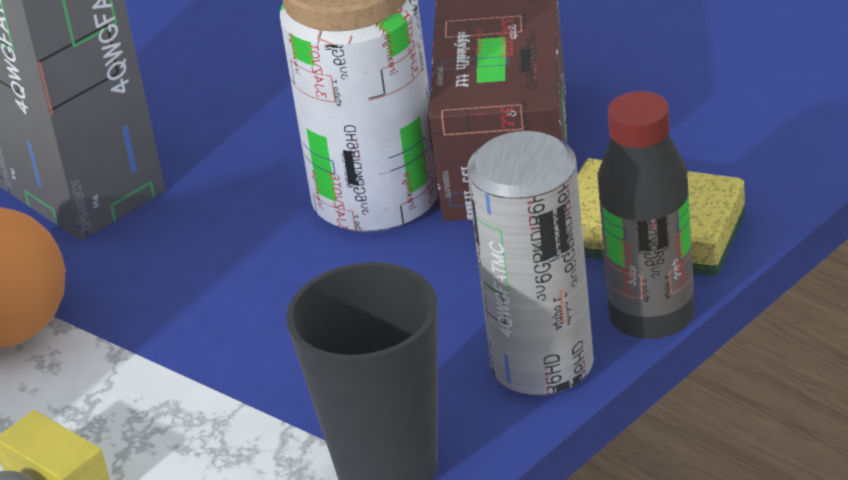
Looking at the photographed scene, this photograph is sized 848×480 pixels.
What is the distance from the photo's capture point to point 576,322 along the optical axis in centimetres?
120.8

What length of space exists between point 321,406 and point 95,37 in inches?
11.49

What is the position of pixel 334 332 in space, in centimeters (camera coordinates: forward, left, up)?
(118.0, 4.4, -4.5)

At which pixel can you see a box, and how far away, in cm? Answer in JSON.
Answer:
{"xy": [491, 84], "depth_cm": 133.4}

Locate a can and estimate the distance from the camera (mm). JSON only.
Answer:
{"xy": [531, 262], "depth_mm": 1174}

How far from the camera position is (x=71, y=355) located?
1300 mm

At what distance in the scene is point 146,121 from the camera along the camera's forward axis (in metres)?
1.378

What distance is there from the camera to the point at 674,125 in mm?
1408

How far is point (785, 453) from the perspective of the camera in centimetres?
219.7

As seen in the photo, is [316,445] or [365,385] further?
[316,445]

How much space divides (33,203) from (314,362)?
1.118ft

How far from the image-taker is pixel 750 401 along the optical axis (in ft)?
7.406

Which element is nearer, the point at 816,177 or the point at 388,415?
the point at 388,415

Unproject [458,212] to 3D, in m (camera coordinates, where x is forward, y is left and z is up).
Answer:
(1.354, -0.019, 0.015)

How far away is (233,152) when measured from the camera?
1436 millimetres

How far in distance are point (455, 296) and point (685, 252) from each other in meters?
0.137

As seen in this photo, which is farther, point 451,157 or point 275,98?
point 275,98

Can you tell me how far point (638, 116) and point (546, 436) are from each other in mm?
166

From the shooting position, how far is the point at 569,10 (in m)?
1.519
